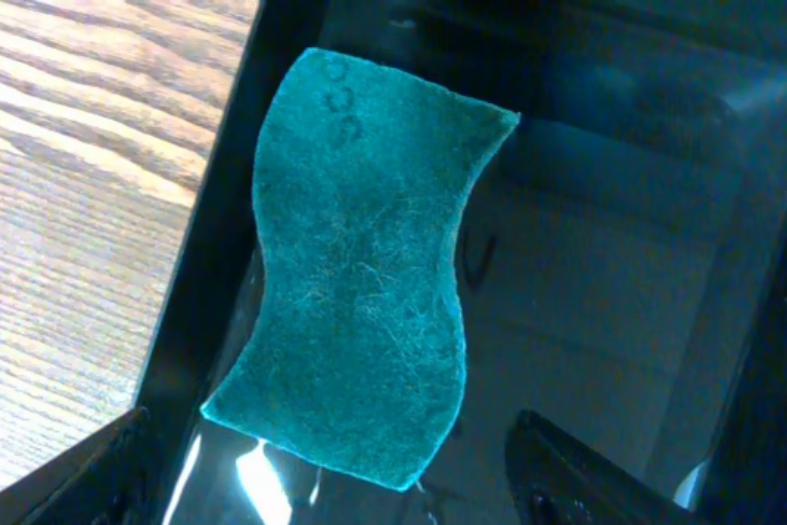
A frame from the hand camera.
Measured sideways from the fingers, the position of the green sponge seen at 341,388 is 0.3 centimetres right.
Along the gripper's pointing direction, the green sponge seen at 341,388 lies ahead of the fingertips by 3.5 centimetres.
